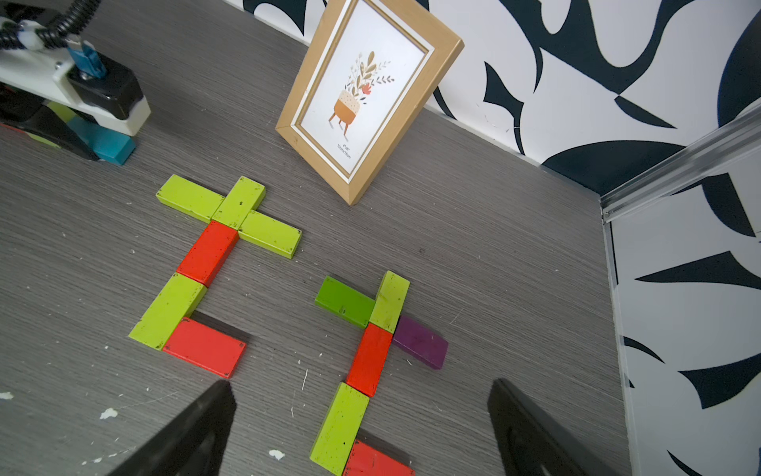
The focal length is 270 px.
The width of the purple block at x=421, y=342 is 31 millimetres.
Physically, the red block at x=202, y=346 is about 61 millimetres in length.
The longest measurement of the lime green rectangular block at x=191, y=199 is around 60 millimetres.
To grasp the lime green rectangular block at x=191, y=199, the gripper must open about 32 millimetres.
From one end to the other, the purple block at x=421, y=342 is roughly 59 millimetres.
